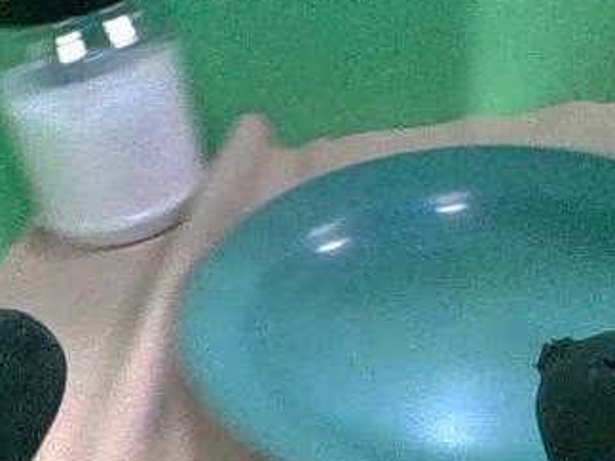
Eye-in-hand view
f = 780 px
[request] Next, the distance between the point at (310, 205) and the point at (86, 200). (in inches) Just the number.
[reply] 4.9
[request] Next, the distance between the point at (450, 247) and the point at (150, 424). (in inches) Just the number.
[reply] 6.2
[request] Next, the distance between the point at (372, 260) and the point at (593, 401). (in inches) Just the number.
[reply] 10.7
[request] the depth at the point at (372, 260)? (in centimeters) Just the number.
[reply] 36.1
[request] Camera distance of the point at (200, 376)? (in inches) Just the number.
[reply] 11.0
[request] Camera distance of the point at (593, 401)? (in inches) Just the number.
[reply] 3.5
